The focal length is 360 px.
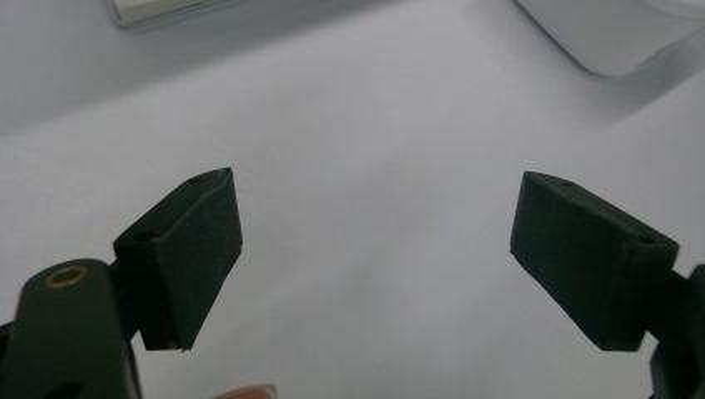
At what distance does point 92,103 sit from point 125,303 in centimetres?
17.2

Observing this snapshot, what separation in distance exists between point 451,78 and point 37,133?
23.4 centimetres

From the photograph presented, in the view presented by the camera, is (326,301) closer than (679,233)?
Yes

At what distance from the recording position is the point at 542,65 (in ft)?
0.800

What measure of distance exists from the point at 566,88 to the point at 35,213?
1.018 ft

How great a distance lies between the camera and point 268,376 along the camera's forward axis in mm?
153

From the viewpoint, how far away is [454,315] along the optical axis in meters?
0.172

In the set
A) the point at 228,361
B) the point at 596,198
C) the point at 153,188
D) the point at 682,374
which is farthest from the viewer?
the point at 153,188

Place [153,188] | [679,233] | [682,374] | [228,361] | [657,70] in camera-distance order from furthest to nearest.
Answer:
[657,70] → [679,233] → [153,188] → [228,361] → [682,374]

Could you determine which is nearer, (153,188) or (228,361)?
(228,361)

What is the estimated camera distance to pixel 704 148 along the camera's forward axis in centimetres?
23.1

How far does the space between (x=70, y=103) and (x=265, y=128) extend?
0.104 meters

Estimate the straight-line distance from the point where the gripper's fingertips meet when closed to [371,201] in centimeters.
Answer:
8.3

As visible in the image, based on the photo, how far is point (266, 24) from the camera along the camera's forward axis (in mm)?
230

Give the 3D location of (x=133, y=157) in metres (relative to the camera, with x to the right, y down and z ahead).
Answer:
(-0.113, -0.022, 0.185)

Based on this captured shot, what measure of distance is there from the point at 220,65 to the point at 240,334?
0.153m

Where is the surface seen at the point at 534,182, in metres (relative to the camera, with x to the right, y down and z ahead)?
(0.049, -0.005, 0.096)

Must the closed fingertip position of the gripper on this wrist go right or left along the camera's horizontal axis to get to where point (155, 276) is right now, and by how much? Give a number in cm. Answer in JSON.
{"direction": "left", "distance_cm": 4.4}

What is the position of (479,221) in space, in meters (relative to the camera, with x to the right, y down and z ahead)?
(0.068, 0.012, 0.193)

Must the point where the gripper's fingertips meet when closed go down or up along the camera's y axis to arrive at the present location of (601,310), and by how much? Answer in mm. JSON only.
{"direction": "down", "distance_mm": 28}

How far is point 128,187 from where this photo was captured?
0.587 feet

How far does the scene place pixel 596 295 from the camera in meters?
0.078

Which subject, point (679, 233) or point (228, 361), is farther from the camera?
point (679, 233)

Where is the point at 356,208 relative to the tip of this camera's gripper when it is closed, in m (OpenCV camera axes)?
(-0.003, 0.009, 0.081)

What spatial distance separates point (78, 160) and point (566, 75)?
0.297 metres

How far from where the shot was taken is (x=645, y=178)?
0.217m

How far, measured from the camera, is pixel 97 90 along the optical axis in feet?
0.648
